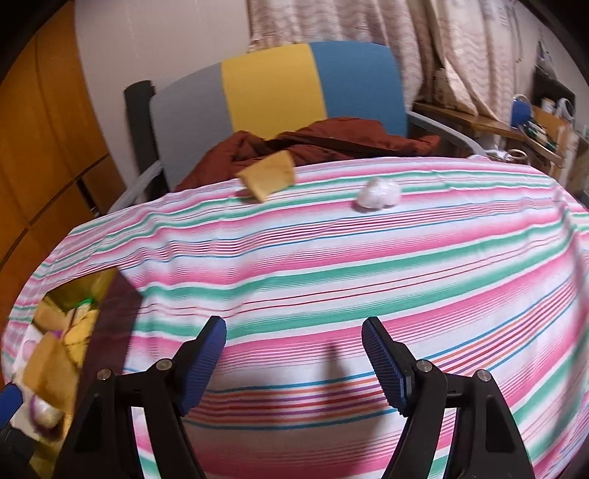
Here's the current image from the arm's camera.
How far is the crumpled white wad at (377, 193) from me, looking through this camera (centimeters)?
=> 25.2 cm.
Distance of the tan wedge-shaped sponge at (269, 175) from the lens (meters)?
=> 0.312 m.
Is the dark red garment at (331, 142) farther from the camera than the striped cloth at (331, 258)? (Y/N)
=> Y.
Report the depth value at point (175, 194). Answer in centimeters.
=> 42.9 cm.
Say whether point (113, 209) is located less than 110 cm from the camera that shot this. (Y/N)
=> Y.
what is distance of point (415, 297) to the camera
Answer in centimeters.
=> 17.6 cm.
